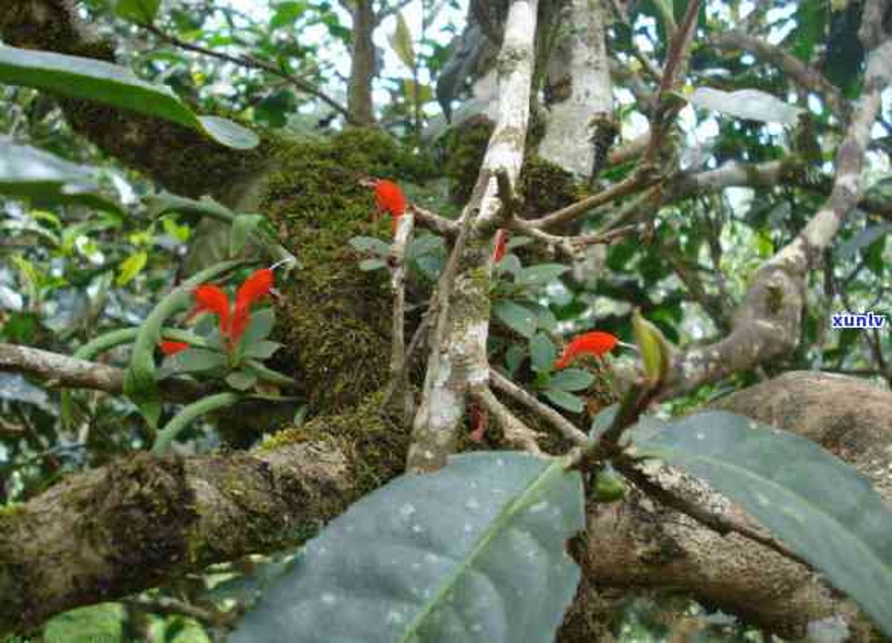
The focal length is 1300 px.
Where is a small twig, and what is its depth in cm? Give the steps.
Location: (256, 65)
Edges: (141, 25), (358, 123)
Apparent size = sqrt((358 - 141)**2 + (123 - 25)**2) = 238 px
Real size ~ 21.7 cm
Depth = focal length * real size / apparent size = 1300 * 21.7 / 238 = 118.5 cm
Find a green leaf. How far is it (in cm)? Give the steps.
Location: (152, 337)
Edges: (132, 401), (218, 264)
Apparent size = sqrt((218 - 132)**2 + (401 - 264)**2) = 162 px
Real size ~ 10.5 cm
Depth = focal length * real size / apparent size = 1300 * 10.5 / 162 = 84.3 cm
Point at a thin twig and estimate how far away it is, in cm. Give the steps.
Location: (400, 311)
Edges: (401, 216), (406, 421)
Apparent size = sqrt((406 - 401)**2 + (421 - 216)**2) = 205 px
Real size ~ 11.7 cm
Depth = focal length * real size / apparent size = 1300 * 11.7 / 205 = 74.2 cm
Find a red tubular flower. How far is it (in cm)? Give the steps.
Location: (242, 303)
Edges: (190, 317), (271, 279)
Apparent size = sqrt((271 - 190)**2 + (317 - 279)**2) = 89 px
Real size ~ 5.8 cm
Depth = focal length * real size / apparent size = 1300 * 5.8 / 89 = 84.7 cm
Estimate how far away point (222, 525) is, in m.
0.64
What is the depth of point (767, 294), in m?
1.09
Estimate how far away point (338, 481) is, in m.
0.70
